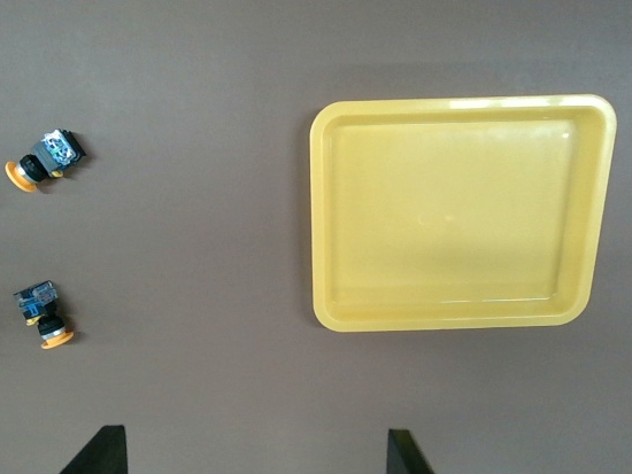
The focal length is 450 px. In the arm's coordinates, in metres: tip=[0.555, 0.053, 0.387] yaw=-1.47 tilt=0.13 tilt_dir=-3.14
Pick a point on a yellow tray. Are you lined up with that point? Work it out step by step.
Yellow tray: at (460, 316)
Where the gripper would land: (281, 248)
Gap right in the image ~ 0.217 m
Gap up in the image ~ -0.082 m
Image right, in the arm's axes = (cos(yaw), sin(yaw)) = (cos(-1.47), sin(-1.47)) = (0.101, -0.995)
Image up, in the arm's axes = (-sin(yaw), cos(yaw)) = (0.995, 0.101)
Move = gap right * image right + gap up * image up = 0.217 * (0.101, -0.995) + (-0.082) * (0.995, 0.101) = (-0.060, -0.224) m
Goal = tip + move = (0.555, 0.053) + (-0.060, -0.224) = (0.495, -0.171) m
Length of the move = sqrt((-0.060)**2 + (-0.224)**2) = 0.232 m
Lined up (within 0.02 m)? 0.232 >= 0.02, so no
